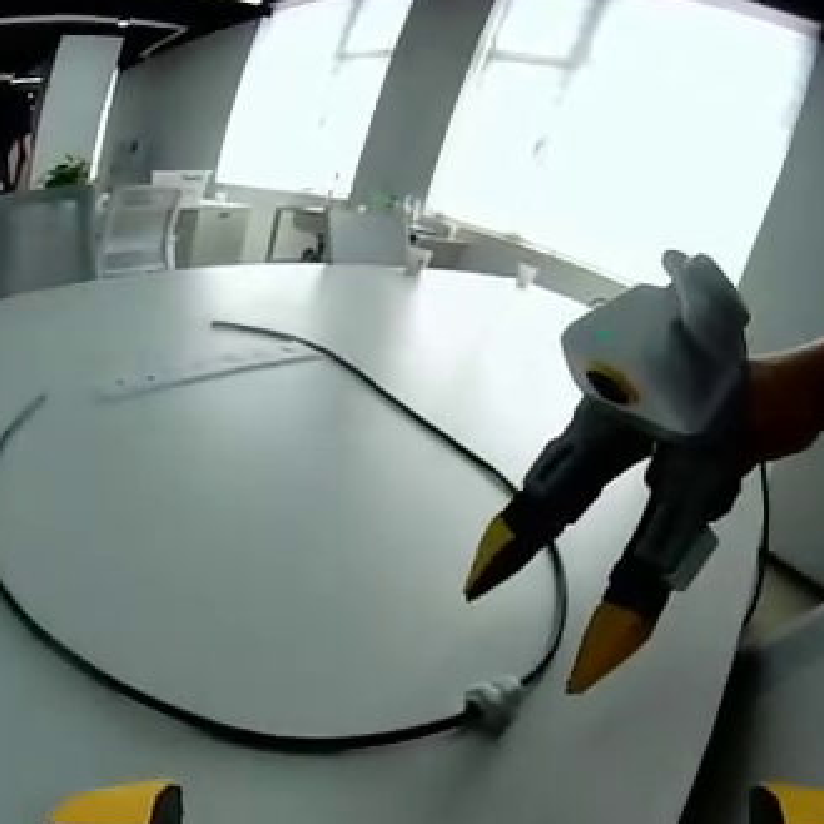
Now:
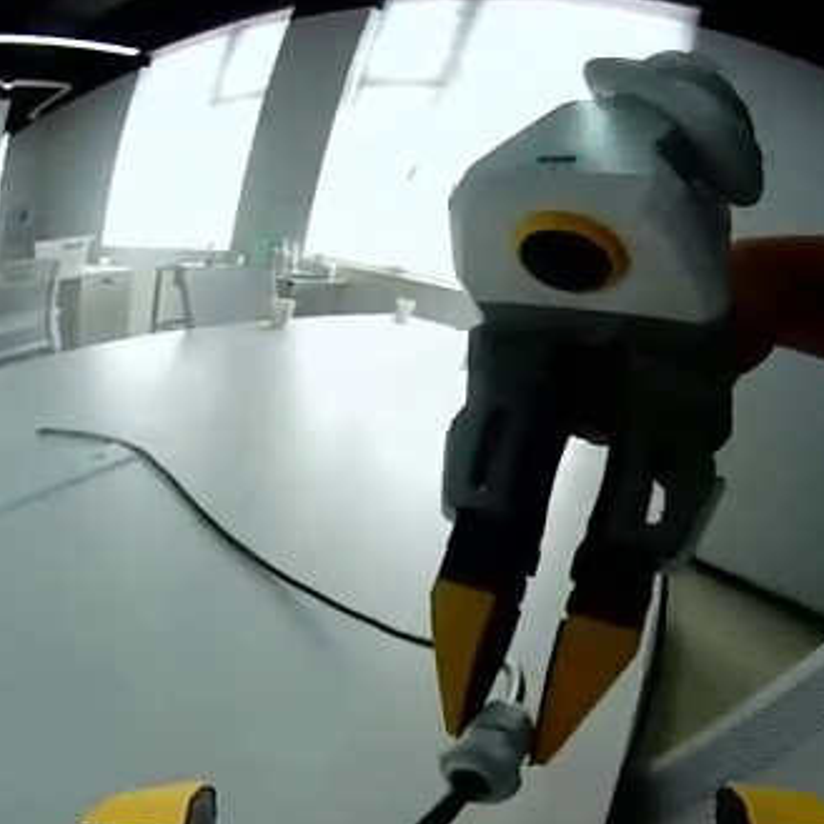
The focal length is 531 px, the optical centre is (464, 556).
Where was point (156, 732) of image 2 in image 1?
[392, 549]
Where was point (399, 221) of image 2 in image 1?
[523, 192]
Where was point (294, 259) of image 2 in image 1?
[415, 215]
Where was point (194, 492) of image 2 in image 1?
[384, 389]
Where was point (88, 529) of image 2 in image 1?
[295, 402]
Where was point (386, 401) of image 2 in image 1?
[529, 350]
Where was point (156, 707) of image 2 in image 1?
[389, 532]
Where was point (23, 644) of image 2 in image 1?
[251, 475]
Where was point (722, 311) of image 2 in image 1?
moved
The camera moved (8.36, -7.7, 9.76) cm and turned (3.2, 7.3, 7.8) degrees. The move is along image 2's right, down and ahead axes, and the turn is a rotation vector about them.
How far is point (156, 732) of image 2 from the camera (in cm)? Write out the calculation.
Same point in image 1: (392, 549)
Lens distortion: too large to triangulate
Depth ≈ 25.7 cm
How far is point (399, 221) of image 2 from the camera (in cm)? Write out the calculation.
Same point in image 1: (523, 192)
Lens distortion: too large to triangulate
Depth ≈ 249.5 cm
